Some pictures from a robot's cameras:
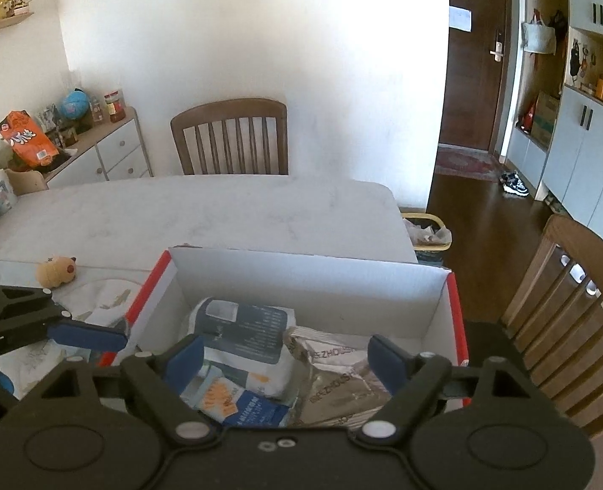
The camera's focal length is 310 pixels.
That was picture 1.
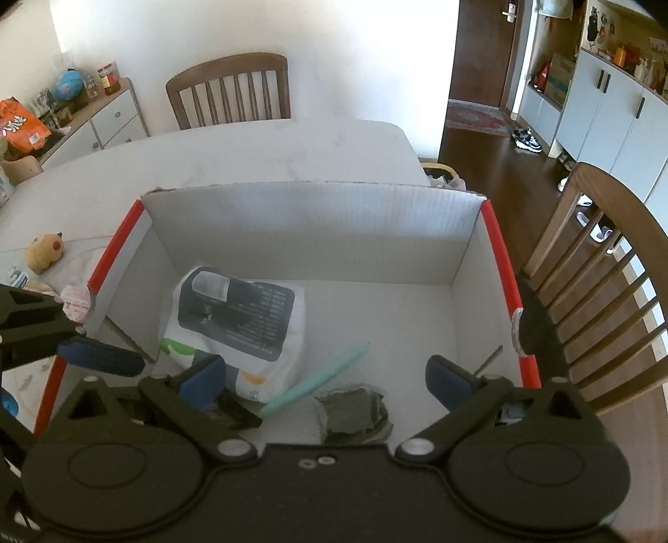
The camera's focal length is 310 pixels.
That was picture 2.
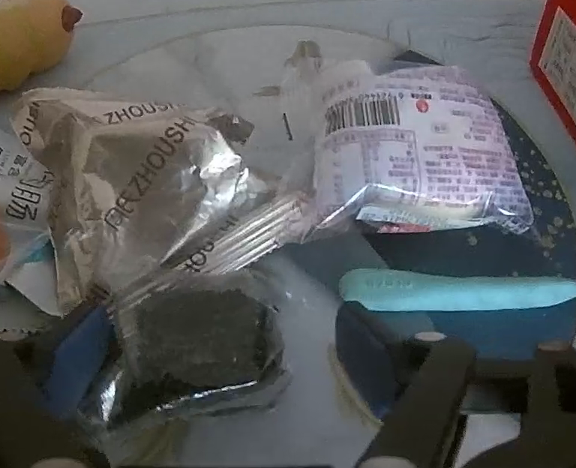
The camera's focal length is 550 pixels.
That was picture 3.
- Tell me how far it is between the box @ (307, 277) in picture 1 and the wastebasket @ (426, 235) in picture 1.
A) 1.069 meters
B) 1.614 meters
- A
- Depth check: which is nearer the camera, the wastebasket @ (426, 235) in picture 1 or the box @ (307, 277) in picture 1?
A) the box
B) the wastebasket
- A
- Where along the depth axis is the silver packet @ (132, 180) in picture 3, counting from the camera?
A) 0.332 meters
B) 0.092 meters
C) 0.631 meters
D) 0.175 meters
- D
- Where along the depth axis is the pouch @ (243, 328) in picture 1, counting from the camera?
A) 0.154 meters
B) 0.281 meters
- B
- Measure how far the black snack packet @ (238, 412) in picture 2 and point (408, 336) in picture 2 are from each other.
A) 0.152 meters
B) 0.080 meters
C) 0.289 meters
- A
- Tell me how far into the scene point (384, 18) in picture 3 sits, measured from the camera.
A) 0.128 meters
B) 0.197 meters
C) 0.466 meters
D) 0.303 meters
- D
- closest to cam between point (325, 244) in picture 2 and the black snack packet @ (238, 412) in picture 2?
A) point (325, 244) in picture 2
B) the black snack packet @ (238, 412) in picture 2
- B
